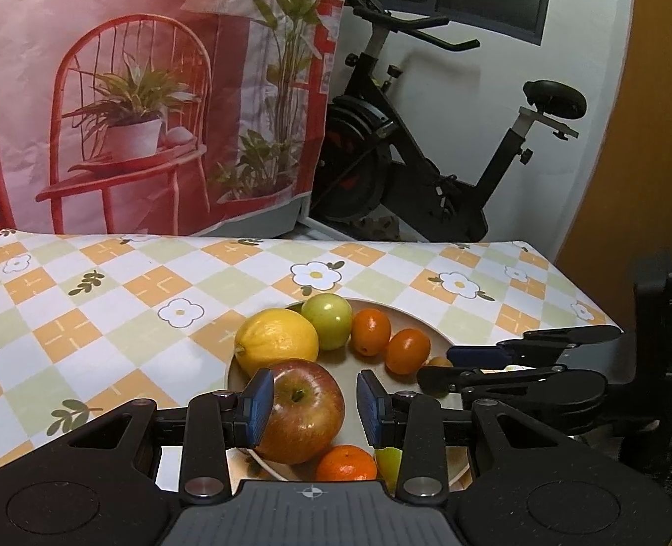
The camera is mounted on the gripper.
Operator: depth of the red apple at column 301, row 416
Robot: 19.4 centimeters.
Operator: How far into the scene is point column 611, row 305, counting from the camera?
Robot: 73.8 centimeters.
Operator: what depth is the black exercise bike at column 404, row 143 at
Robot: 122.8 centimeters.
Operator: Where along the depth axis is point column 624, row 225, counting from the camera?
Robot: 66.2 centimeters.
